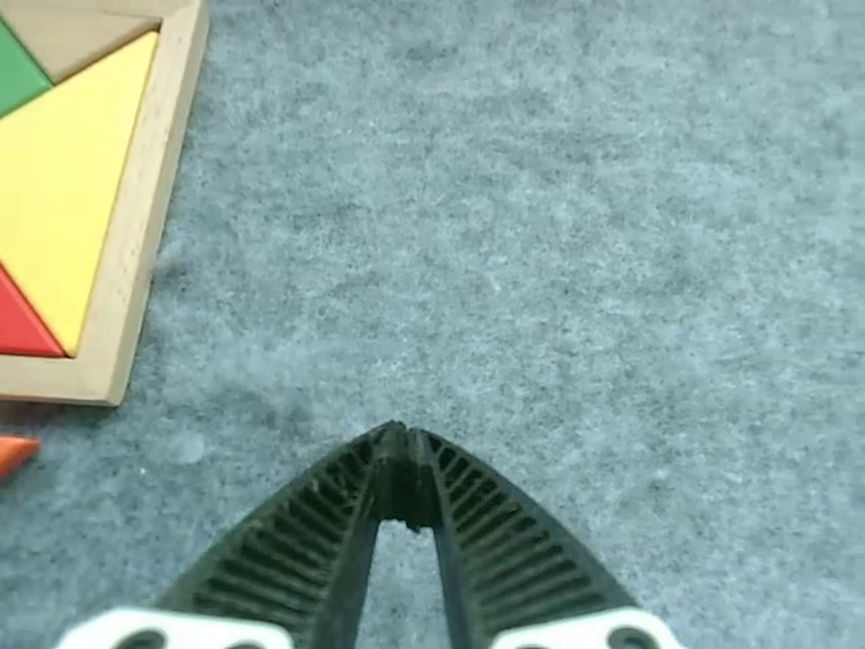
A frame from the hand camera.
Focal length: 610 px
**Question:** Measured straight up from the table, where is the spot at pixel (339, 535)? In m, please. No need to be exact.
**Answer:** ~0.05 m.

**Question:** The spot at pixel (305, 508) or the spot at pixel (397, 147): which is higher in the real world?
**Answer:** The spot at pixel (305, 508).

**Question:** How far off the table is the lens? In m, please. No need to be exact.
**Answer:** ~0.15 m.

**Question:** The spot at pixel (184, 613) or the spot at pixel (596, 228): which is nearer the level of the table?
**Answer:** The spot at pixel (596, 228).

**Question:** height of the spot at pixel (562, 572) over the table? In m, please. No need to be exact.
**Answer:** ~0.06 m.

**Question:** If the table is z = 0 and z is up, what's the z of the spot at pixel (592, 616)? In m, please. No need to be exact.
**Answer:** ~0.07 m.

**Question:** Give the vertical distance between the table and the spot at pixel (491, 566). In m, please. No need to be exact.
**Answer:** ~0.06 m.

